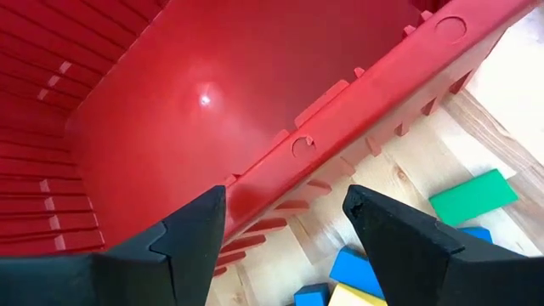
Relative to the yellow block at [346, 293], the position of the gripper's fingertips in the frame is higher.
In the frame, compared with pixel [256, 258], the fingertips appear higher.
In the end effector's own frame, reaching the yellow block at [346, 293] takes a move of 2.5 inches right, 6.8 inches down and 4.4 inches forward.
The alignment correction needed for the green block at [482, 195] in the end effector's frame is 6.9 inches right and 2.6 inches down.
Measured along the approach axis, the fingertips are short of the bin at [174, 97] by 10.5 inches.
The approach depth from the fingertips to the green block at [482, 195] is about 4.7 inches.
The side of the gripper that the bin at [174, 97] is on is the left.
